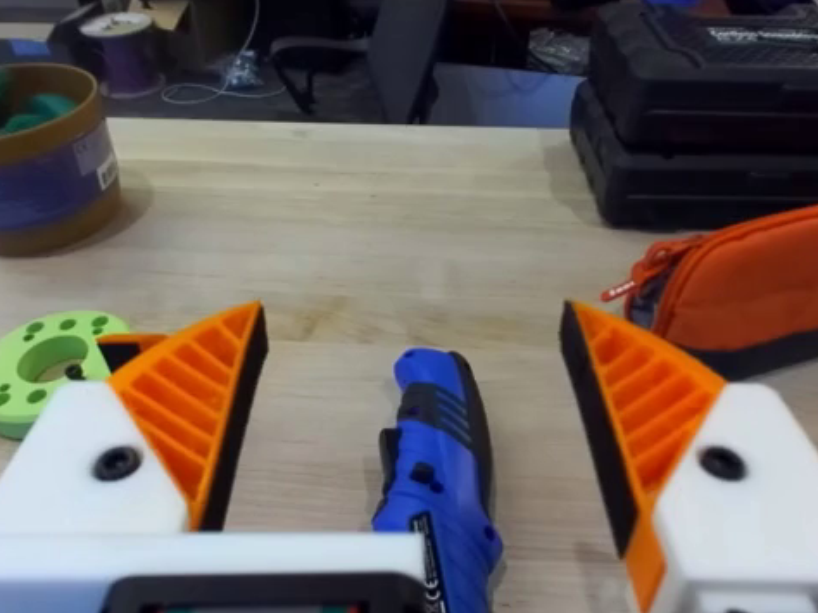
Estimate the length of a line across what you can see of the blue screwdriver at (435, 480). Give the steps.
Real span ≈ 5.1 cm
Edges: (383, 480), (492, 480)
Span in the image = 492 - 383 = 109 px
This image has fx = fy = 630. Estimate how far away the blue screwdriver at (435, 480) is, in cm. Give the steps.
Depth = focal length · real span / span in the image = 630 · 5.1 / 109 = 29.5 cm
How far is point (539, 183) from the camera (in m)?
0.551
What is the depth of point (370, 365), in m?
0.387
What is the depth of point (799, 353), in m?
0.377
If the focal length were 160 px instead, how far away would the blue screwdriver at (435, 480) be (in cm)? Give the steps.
Depth = focal length · real span / span in the image = 160 · 5.1 / 109 = 7.5 cm
